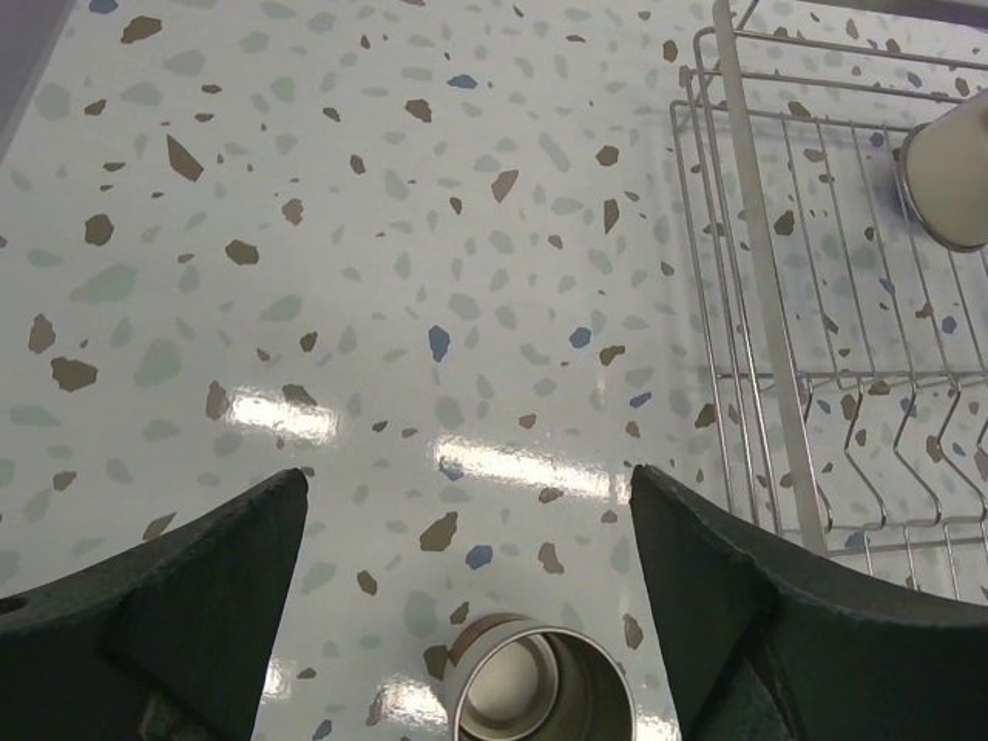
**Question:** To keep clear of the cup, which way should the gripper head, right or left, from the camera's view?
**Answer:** left

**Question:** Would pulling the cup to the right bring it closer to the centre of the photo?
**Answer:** no

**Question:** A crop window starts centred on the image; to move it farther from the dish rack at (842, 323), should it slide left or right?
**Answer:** left

